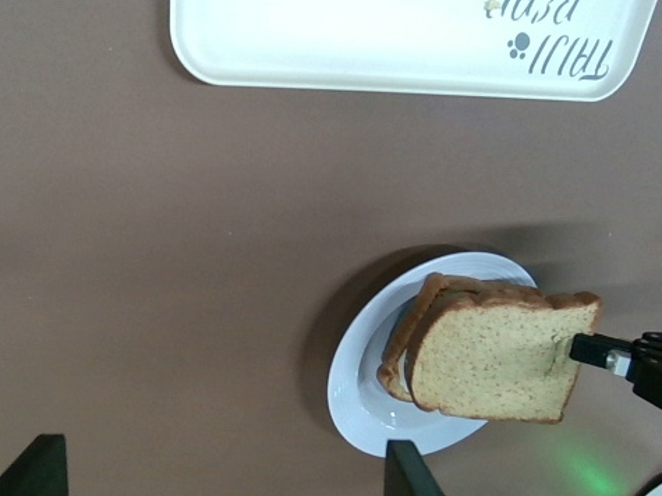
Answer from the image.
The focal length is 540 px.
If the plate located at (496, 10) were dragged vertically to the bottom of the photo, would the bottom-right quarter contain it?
yes
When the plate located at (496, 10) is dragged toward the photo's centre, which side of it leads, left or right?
left
